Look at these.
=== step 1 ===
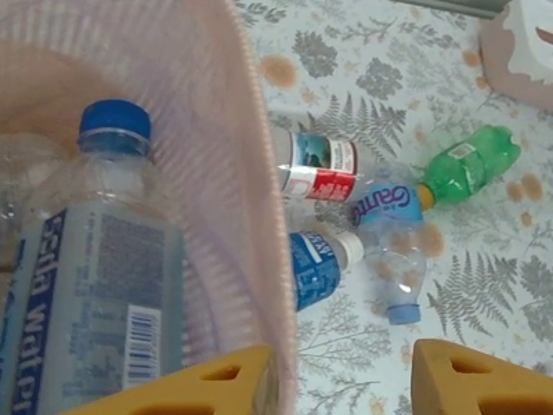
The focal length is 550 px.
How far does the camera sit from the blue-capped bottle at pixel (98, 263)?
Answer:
Roughly 0.212 m
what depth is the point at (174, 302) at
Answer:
Roughly 0.230 m
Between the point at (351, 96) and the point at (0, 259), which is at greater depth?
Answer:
The point at (351, 96)
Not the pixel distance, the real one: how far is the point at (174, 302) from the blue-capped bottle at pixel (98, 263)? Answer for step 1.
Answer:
Roughly 0.036 m
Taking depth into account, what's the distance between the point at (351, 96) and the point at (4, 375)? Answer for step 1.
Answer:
Roughly 0.490 m
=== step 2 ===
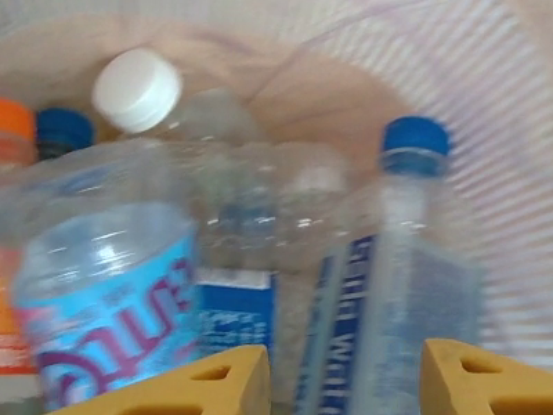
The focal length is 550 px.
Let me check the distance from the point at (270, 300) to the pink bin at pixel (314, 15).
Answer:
Roughly 0.128 m
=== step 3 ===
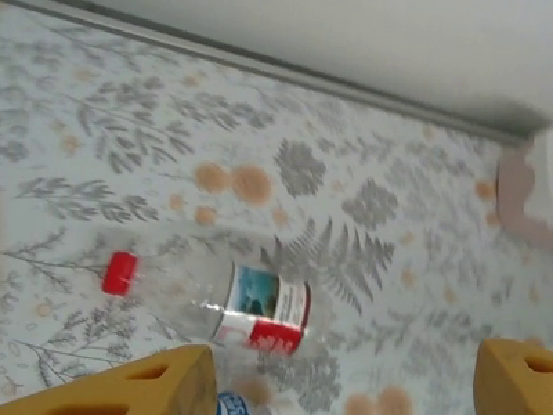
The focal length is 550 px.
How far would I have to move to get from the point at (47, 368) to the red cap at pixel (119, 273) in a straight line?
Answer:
Roughly 0.081 m
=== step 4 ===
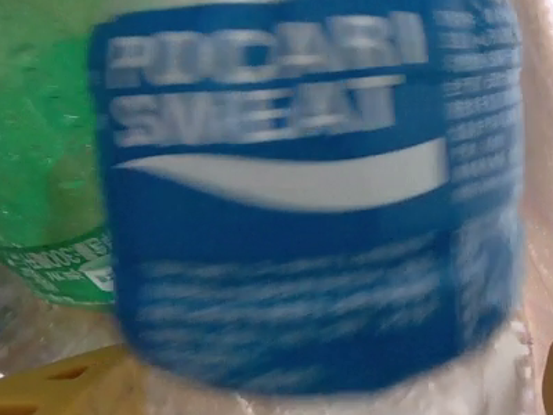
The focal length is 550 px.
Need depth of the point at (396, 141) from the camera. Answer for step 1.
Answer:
Roughly 0.632 m
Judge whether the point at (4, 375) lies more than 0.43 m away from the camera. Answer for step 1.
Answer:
No
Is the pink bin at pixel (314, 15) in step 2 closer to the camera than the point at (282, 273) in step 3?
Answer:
Yes
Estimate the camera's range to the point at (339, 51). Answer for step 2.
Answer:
Roughly 0.256 m
